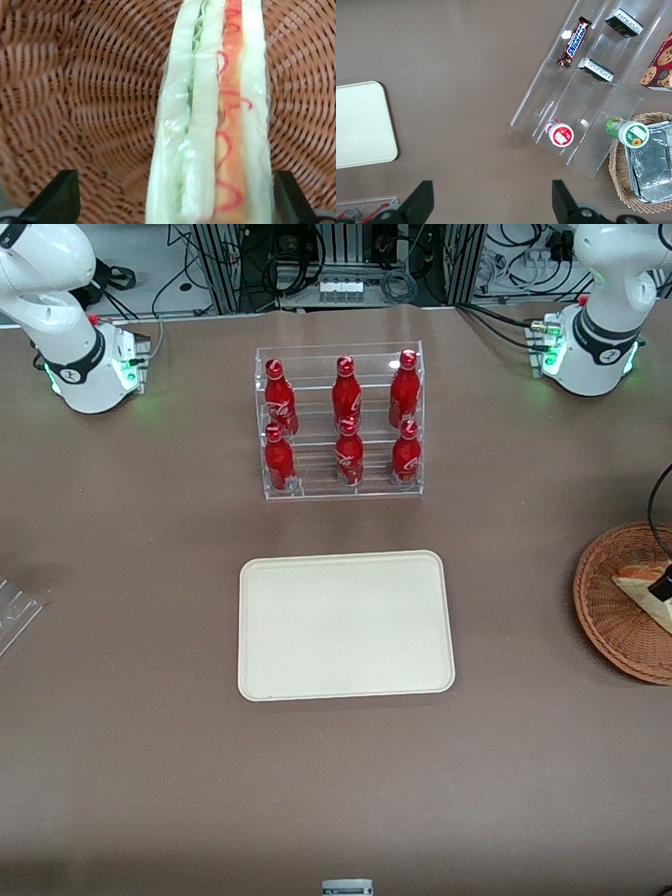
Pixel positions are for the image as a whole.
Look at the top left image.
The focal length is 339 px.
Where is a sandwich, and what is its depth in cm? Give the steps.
Position in the image: (214, 142)
Edges: (156, 127), (268, 127)
Apparent span = 268 - 156 = 112 px
Real span ≈ 5.0 cm
Distance from the camera = focal length * real span / apparent span = 339 * 5.0 / 112 = 15.1 cm
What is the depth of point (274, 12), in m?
0.222
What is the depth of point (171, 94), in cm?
16.0
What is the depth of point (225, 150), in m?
0.139
